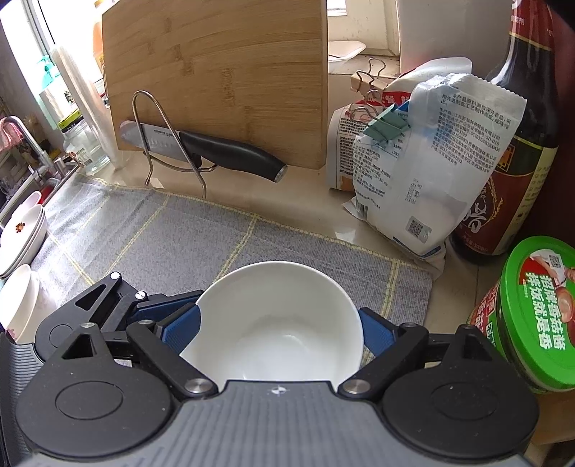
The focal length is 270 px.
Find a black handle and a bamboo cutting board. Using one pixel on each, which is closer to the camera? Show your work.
Black handle: at (232, 155), depth ≈ 23.2 cm
Bamboo cutting board: at (240, 70), depth ≈ 20.1 cm
Depths: 20.1 < 23.2
Closer: bamboo cutting board
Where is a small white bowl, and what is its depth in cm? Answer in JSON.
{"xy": [276, 320], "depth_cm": 15.8}
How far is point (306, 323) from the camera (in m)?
0.15
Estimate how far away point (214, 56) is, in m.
0.20
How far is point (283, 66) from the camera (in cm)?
18.3
